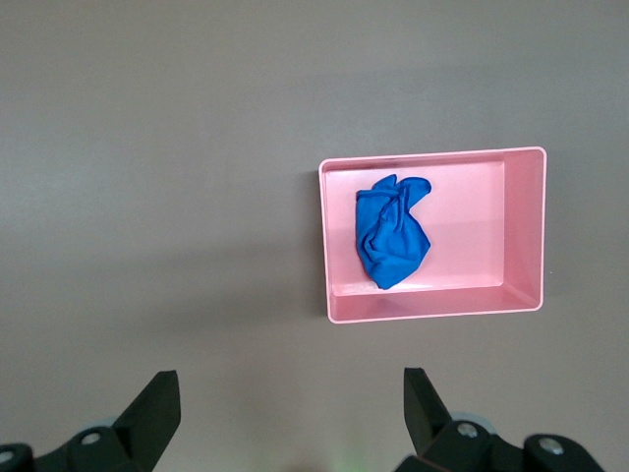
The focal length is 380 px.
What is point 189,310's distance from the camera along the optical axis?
667 mm

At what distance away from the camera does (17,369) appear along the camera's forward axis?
2.255ft

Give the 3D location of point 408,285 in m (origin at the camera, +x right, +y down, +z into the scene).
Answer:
(0.158, 0.083, 0.659)

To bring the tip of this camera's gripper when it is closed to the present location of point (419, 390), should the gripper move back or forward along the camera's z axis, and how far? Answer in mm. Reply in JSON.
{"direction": "back", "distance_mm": 34}

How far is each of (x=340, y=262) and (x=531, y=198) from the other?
1.023ft

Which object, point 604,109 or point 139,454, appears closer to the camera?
point 139,454

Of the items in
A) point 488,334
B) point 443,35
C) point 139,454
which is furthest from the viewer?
point 488,334

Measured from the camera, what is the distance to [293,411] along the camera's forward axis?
0.70 meters

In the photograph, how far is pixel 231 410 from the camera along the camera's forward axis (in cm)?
69.7

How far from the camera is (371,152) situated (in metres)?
0.62

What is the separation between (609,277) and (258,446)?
27.47 inches

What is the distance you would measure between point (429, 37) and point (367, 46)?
0.327 feet

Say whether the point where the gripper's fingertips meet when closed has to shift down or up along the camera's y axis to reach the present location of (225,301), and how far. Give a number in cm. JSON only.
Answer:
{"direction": "down", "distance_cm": 5.2}

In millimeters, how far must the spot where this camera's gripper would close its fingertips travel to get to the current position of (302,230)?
485

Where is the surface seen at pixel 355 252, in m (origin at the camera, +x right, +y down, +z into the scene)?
(0.065, 0.025, 0.650)

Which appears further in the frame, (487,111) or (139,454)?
(487,111)

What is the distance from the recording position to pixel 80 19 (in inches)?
23.37

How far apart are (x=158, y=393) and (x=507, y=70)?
672 mm

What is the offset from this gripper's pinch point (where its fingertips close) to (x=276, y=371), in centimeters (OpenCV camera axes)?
(-6.2, 18.1, 52.0)

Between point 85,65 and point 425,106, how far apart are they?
1.806 ft

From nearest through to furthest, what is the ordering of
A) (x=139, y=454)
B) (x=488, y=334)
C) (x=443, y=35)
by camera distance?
(x=139, y=454), (x=443, y=35), (x=488, y=334)

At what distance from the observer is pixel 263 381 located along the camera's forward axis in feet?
2.25

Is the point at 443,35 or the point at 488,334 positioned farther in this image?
the point at 488,334

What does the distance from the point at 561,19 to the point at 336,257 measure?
0.52 metres

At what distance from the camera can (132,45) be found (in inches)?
23.60

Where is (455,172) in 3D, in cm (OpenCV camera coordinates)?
(22.9, -10.7, 62.8)

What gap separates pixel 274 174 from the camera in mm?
629
